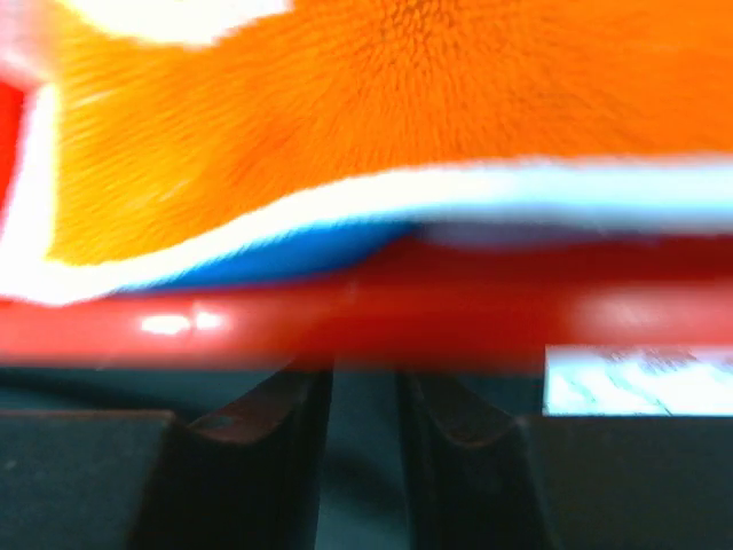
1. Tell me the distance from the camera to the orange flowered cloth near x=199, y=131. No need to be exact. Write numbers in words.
eighty-seven millimetres
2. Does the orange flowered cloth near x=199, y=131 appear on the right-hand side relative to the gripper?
no
